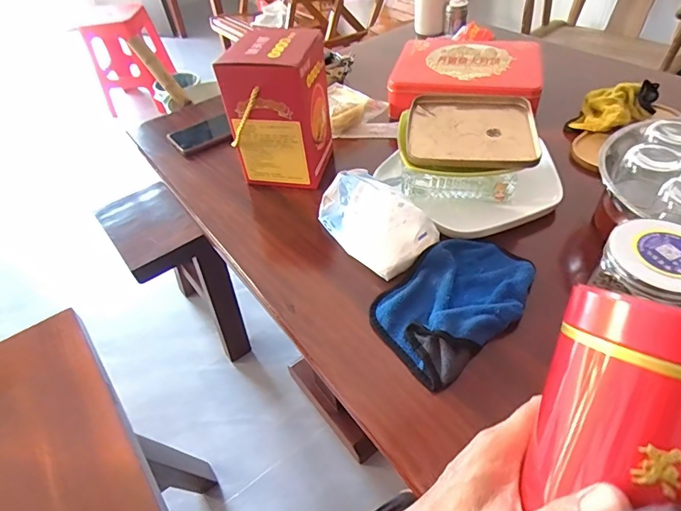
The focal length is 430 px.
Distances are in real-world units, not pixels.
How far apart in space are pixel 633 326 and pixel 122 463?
0.65 m

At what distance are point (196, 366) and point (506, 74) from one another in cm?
96.8

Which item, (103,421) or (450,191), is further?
(103,421)

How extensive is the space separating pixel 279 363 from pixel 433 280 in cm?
79.5

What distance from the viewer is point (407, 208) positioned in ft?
1.51

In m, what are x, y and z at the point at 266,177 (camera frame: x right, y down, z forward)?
(-0.097, -0.102, 0.568)

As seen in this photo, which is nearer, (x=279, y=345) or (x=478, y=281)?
(x=478, y=281)

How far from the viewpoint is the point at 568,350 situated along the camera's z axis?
0.700 feet

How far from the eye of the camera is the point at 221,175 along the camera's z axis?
594mm

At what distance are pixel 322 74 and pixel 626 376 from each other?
1.474 ft

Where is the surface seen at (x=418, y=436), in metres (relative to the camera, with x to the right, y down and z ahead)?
(0.066, 0.153, 0.367)

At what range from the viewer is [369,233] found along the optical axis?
1.546 ft

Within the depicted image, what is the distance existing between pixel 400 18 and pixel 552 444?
1.59 metres

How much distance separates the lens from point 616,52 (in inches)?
45.80

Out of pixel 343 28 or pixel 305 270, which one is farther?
pixel 343 28

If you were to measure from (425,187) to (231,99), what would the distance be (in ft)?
0.81

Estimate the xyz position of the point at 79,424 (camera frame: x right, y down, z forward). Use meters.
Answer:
(-0.363, 0.235, 0.602)

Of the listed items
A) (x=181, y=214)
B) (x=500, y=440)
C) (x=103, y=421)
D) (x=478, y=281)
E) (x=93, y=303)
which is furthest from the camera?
(x=93, y=303)

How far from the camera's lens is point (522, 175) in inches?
21.57

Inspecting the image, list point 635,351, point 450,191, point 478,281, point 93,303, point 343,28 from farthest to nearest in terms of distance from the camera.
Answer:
point 343,28
point 93,303
point 450,191
point 478,281
point 635,351

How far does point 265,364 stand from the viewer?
1.16 m

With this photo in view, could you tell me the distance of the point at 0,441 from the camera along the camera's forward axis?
0.57m

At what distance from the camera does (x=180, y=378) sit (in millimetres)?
1042
